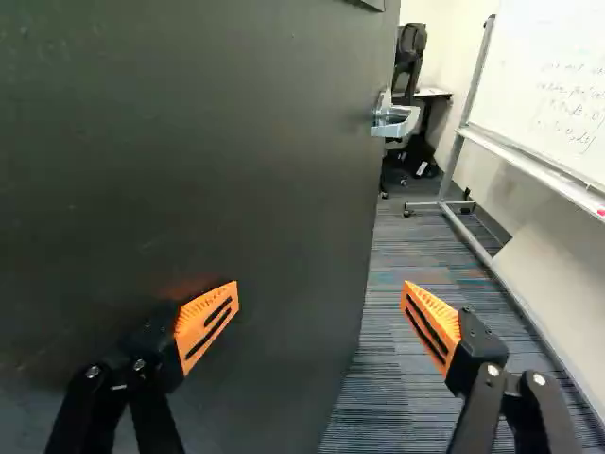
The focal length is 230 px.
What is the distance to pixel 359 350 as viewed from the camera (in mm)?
1060

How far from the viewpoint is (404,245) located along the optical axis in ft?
5.333

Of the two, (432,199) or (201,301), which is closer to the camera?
(201,301)

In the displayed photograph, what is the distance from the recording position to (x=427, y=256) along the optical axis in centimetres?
151.8

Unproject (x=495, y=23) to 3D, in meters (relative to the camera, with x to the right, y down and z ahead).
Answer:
(0.996, -1.149, 1.151)

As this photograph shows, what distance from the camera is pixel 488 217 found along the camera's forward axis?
1671 mm

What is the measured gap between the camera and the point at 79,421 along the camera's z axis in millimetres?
80

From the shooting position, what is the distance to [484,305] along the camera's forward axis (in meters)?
1.195

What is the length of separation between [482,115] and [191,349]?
1.761 m

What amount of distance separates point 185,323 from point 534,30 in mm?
1620

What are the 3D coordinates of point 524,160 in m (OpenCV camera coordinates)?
(0.974, -0.349, 1.000)

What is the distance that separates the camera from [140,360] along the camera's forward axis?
0.102 meters

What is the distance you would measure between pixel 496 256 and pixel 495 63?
1075 millimetres

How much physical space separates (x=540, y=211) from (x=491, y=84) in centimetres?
74.0

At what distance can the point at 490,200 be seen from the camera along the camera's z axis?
5.431 feet

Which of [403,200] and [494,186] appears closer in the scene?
[494,186]

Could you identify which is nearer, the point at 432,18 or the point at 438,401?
the point at 438,401
